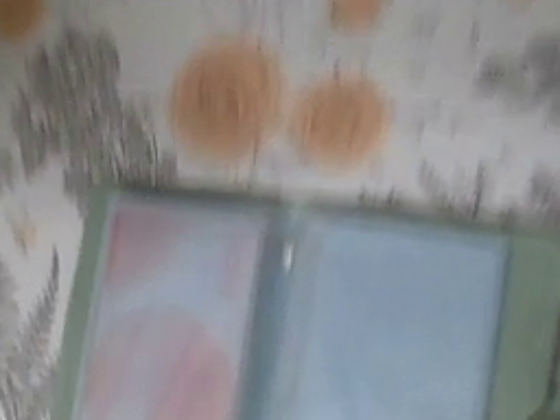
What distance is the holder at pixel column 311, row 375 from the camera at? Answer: The camera is 25.4 cm from the holder at pixel column 311, row 375.
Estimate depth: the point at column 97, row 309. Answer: Roughly 28.6 cm.
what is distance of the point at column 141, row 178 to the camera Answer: The depth is 29.6 cm.
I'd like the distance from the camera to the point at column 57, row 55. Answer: 31.8 cm from the camera.
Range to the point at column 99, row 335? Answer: It's 28.3 cm away.
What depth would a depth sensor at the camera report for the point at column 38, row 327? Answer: 30.6 cm.
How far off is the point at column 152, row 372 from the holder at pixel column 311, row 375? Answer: Looks like 5.4 cm.
